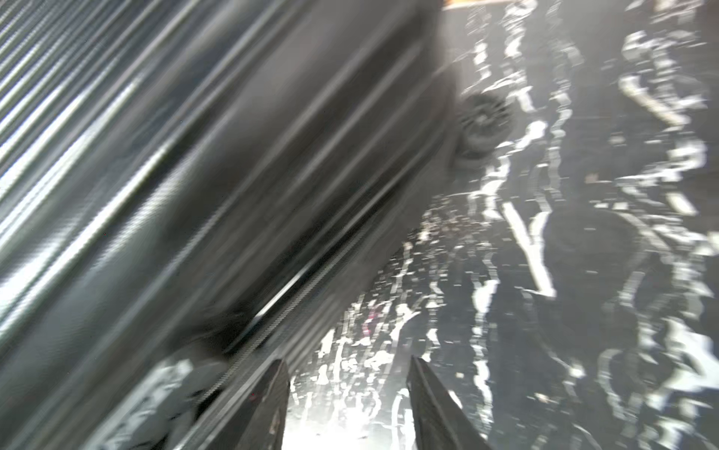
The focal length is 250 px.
Operator question: is the spoked wheel at (493,108) on the right of the gripper?
=> yes
How much more must the gripper move forward for its fingers to be level with the spoked wheel at (493,108) in centimeters? Round it.
=> 23cm
What's the image-vertical offset of the spoked wheel at (493,108) from the gripper's line in the wrist camera in centimeters? Round it.
=> 7cm up
